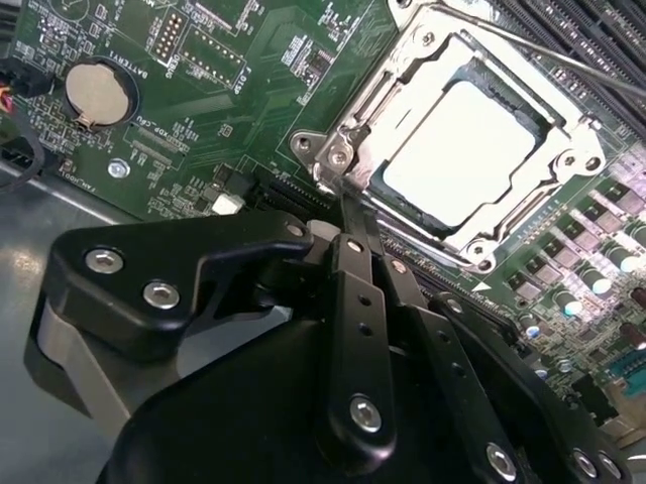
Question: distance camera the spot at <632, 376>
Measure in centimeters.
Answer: Looks like 20.2 cm.

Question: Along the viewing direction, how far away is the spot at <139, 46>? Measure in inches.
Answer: Roughly 5.1 in from the viewpoint.

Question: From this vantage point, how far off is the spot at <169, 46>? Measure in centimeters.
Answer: It's roughly 13.0 cm from the lens.

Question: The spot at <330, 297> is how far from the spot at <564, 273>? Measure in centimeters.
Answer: About 13.8 cm apart.

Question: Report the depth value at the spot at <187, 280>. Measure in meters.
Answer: The spot at <187, 280> sits about 0.077 m away.

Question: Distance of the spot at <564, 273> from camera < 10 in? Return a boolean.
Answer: True

